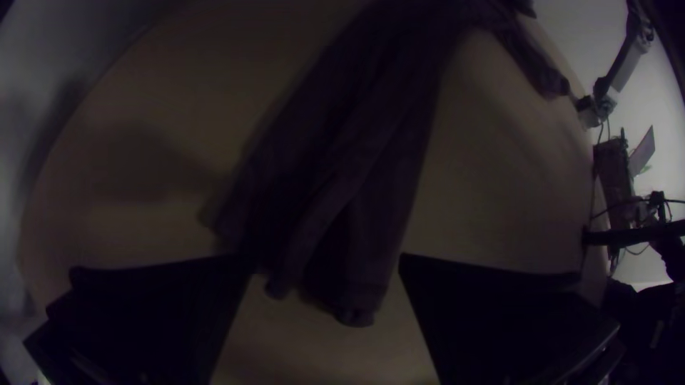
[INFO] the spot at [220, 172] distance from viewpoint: 17.5cm
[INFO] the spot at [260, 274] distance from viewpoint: 17.1cm
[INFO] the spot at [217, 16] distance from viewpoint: 19.3cm
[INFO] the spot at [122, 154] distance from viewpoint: 15.9cm
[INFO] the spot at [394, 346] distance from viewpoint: 18.1cm
